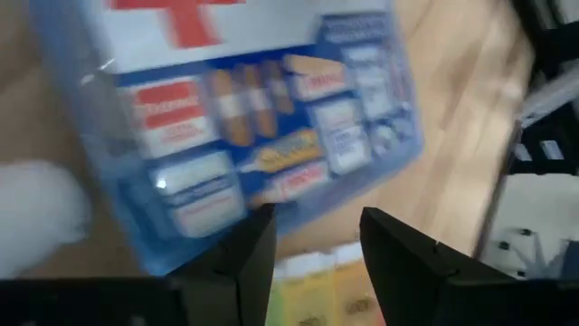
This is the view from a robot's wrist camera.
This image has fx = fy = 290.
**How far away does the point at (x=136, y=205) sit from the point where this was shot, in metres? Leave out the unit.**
0.092

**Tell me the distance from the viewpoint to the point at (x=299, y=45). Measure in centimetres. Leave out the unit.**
11.9

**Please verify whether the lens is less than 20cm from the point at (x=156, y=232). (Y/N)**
Y

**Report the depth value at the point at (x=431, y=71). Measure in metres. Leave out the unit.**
0.249

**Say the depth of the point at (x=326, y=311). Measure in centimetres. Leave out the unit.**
15.7

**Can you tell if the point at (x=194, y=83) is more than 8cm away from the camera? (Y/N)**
Y

